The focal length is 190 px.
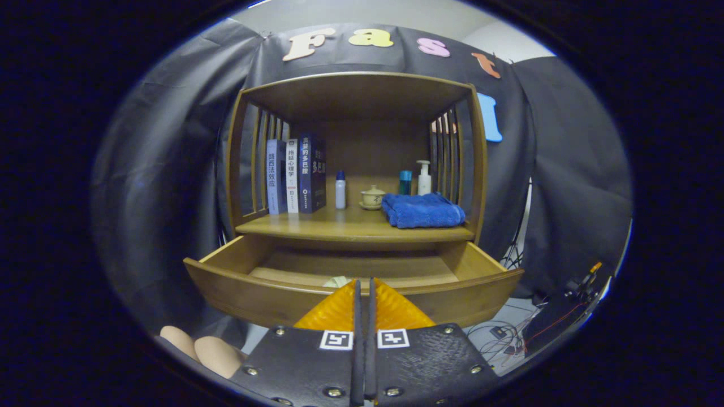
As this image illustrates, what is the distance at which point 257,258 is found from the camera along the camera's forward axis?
0.39m

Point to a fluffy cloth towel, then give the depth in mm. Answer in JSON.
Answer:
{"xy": [422, 211], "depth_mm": 378}

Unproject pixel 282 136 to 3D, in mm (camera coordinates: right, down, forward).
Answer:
(-312, -317, 584)

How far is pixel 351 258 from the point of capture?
46.7 centimetres

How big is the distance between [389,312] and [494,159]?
90.1 cm

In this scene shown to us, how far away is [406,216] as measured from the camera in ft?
1.22

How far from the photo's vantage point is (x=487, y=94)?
60.7 centimetres

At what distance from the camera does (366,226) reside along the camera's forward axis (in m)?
0.40

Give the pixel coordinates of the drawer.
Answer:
(272, 296)

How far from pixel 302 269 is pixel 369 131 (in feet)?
1.86

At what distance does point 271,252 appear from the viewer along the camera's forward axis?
46.5cm

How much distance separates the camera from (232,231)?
13.18 inches

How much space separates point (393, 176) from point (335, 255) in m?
0.38

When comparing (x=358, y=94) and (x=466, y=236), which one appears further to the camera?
(x=358, y=94)

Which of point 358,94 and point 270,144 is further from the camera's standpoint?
point 270,144

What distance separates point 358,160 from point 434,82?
41.7 cm

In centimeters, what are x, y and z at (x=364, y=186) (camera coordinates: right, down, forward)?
(-0.8, -10.1, 66.9)

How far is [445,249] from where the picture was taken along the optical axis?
433mm

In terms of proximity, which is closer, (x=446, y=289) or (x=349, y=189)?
(x=446, y=289)
